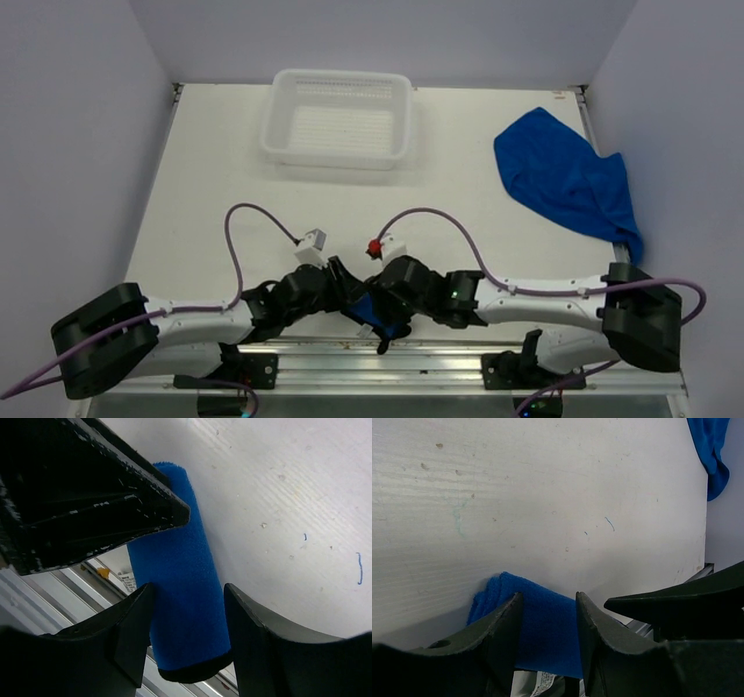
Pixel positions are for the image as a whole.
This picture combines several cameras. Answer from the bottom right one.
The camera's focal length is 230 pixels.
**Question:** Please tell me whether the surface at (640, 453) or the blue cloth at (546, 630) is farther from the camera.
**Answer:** The surface at (640, 453), it's more distant.

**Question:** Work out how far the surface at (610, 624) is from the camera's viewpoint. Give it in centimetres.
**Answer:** It's about 9.3 centimetres away.

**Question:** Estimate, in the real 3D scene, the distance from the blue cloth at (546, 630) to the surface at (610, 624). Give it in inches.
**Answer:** Around 3.0 inches.

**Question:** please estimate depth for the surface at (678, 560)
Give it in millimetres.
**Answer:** Roughly 433 millimetres.

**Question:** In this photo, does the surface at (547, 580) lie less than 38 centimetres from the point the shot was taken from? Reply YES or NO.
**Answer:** YES

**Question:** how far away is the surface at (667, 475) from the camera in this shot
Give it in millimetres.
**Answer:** About 364 millimetres from the camera.

